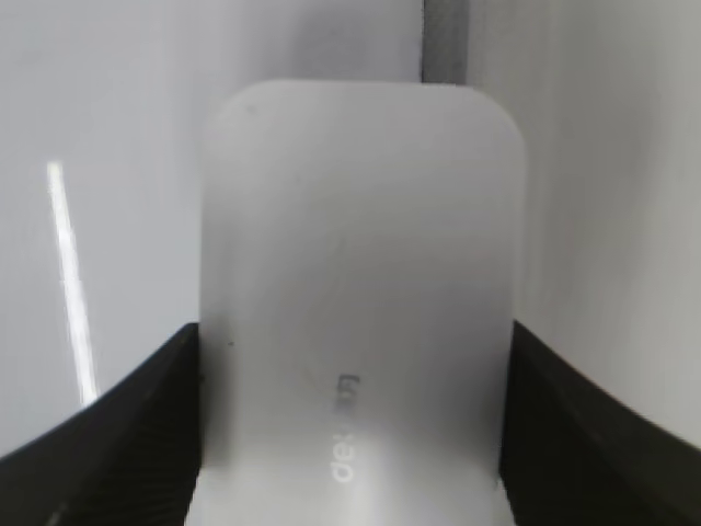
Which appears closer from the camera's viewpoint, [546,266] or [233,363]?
[233,363]

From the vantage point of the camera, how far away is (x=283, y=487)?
109 millimetres

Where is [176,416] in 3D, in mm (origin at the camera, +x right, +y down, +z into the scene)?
(-30, 30, 93)

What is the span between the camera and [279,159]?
0.337 feet

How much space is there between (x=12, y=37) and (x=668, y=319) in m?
0.251

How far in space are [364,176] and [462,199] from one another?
0.063 ft

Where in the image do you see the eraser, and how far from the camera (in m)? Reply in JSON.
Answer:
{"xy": [355, 263], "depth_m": 0.104}

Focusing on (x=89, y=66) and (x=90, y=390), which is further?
(x=90, y=390)

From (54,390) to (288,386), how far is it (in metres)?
0.160

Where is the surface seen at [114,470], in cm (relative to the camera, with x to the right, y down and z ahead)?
(-3.1, 2.9, 7.0)

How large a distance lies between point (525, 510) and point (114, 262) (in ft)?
0.546

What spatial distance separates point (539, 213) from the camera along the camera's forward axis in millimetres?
188

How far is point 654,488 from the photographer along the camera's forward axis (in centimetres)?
6.2

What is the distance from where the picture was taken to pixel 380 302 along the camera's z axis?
0.104 meters

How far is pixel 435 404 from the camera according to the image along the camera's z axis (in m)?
0.106

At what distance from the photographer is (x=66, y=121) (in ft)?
0.633

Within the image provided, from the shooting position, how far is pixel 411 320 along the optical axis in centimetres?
10.5

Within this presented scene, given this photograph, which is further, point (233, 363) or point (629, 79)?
point (629, 79)
